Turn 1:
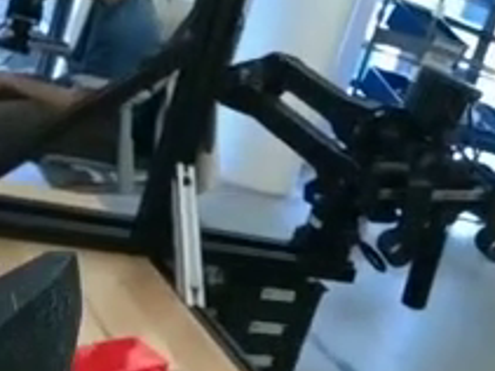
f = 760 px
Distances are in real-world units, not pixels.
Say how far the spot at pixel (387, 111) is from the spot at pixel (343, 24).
~149 inches
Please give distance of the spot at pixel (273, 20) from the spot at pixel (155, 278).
~152 inches
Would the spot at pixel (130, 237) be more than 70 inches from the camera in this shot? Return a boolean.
false
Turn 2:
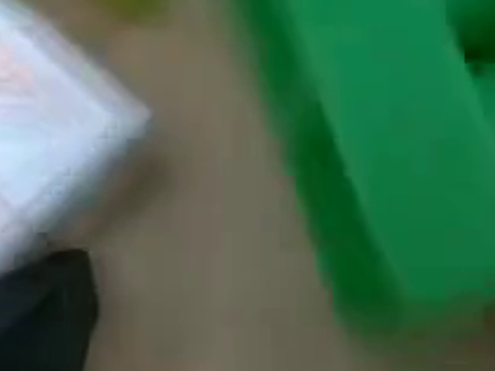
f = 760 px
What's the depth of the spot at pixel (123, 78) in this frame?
~5 inches
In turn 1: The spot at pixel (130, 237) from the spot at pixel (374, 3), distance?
~160 inches
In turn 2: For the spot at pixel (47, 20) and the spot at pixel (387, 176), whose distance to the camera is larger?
the spot at pixel (47, 20)
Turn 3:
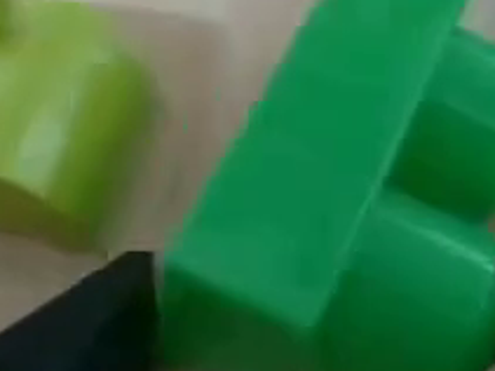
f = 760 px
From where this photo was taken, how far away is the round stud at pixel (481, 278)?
~4 inches
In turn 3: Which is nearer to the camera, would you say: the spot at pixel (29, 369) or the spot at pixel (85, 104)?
the spot at pixel (29, 369)
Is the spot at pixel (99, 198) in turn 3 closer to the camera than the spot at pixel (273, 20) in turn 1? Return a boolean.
true
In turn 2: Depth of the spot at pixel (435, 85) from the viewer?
~3 inches
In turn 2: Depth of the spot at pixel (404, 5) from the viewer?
~4 inches
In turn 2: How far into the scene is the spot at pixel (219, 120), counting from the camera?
~5 inches
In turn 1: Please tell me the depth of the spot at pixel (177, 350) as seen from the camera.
~25 inches
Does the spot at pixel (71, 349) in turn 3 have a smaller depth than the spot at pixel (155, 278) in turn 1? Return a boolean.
true
